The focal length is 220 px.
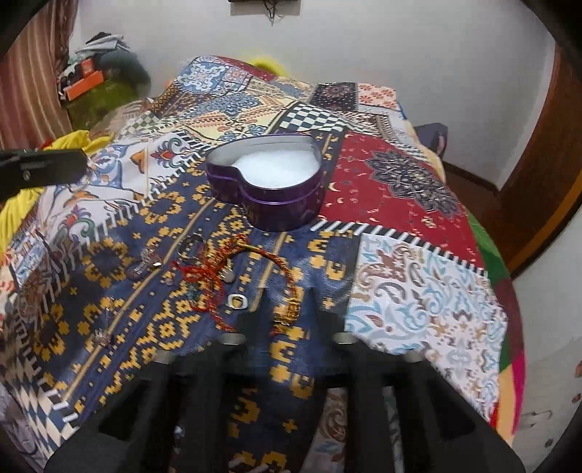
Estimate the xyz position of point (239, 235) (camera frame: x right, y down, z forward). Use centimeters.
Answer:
(-3.0, -0.3, 15.5)

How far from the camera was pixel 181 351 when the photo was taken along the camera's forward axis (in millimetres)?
96

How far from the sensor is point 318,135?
0.835 ft

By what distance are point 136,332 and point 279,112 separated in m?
0.319

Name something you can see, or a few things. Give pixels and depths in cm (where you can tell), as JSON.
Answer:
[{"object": "patchwork cloth", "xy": [418, 291], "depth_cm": 11.3}, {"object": "thin ring", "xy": [192, 245]}, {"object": "braided bracelet", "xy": [287, 313]}]

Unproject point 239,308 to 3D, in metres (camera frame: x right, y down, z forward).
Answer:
(-0.024, 0.038, 0.119)

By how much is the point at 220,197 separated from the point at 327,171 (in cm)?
10.4

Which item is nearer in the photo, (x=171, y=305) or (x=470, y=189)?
(x=171, y=305)

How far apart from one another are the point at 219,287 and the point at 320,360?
3.07 inches

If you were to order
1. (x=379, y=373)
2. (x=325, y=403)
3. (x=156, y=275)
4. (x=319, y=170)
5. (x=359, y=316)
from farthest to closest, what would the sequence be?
(x=319, y=170) > (x=156, y=275) > (x=359, y=316) > (x=325, y=403) > (x=379, y=373)

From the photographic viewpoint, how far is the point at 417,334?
0.318 ft

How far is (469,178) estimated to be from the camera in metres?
1.350

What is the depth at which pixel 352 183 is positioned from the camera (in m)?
0.192

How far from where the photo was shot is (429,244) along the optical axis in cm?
14.1

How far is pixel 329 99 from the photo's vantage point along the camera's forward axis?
0.566 meters

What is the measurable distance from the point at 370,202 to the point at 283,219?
7.6cm

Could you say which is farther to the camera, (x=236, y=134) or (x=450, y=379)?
(x=236, y=134)

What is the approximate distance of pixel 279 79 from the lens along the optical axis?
0.618m
